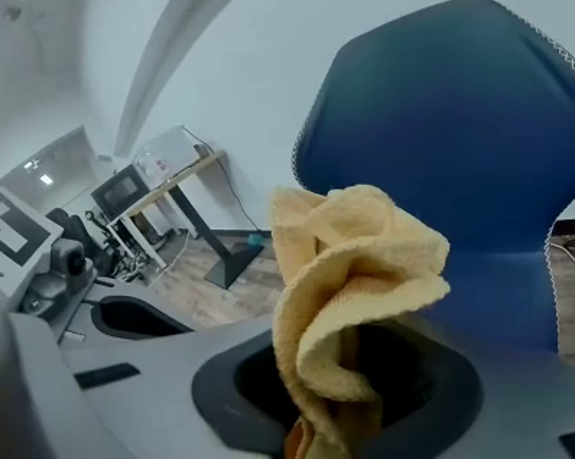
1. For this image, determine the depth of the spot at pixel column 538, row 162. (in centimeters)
13.5 cm
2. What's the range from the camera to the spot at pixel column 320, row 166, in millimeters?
362 mm
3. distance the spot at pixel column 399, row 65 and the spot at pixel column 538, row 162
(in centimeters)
21.7 cm
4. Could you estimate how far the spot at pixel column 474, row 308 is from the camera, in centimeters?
23.1 cm
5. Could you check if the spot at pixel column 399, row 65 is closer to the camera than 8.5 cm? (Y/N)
N
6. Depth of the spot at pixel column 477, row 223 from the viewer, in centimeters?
24.4 cm
